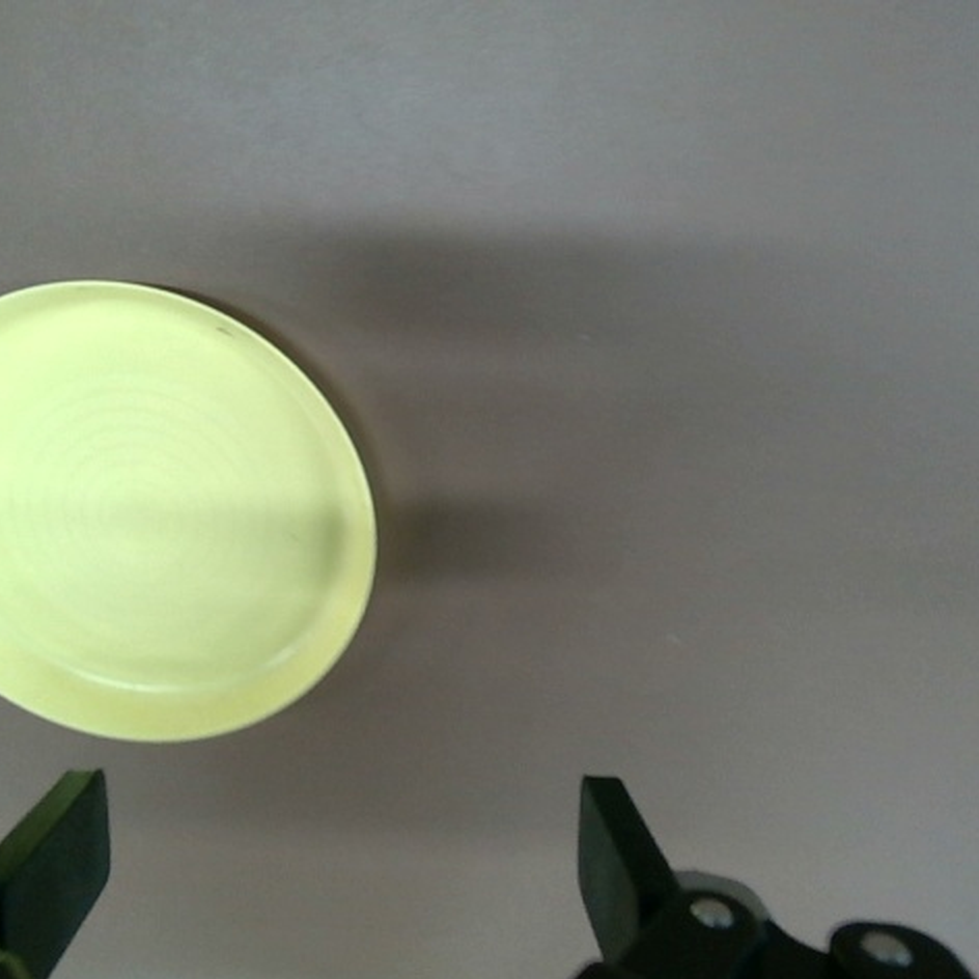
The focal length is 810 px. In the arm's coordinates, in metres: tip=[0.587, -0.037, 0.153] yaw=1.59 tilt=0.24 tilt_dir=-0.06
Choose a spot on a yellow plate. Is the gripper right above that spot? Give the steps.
Yellow plate: pixel (123, 509)
Spot straight below the gripper: (377, 522)
Error right in the picture ~ -0.097 m
Error up in the picture ~ 0.003 m
Picture right, in the arm's axes = (cos(yaw), sin(yaw)) = (cos(1.59), sin(1.59)) = (-0.019, 1.000)
Picture up, in the arm's axes = (-sin(yaw), cos(yaw)) = (-1.000, -0.019)
Move = error right * picture right + error up * picture up = -0.097 * (-0.019, 1.000) + 0.003 * (-1.000, -0.019) = (-0.001, -0.097) m
Goal = tip + move = (0.587, -0.037) + (-0.001, -0.097) = (0.586, -0.134) m
Length of the move = sqrt((-0.001)**2 + (-0.097)**2) = 0.097 m
Lined up (within 0.02 m)? 0.097 >= 0.02, so no
